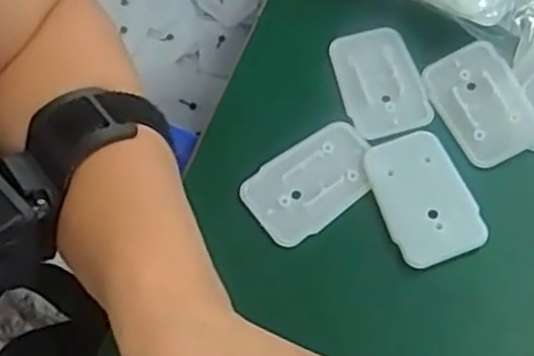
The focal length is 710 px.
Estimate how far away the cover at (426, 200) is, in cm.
35.5
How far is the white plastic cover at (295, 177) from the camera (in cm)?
36.6
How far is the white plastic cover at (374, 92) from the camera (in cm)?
39.4
